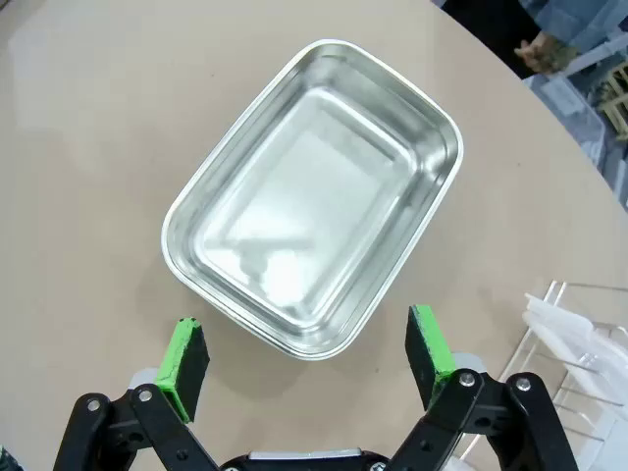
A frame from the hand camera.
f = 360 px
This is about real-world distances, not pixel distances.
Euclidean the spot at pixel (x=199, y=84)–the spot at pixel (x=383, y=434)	315 millimeters
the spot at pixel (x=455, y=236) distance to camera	278 millimeters
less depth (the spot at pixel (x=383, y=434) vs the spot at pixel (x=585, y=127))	the spot at pixel (x=383, y=434)
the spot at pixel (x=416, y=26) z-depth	304 millimeters
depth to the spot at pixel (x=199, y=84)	261 millimeters
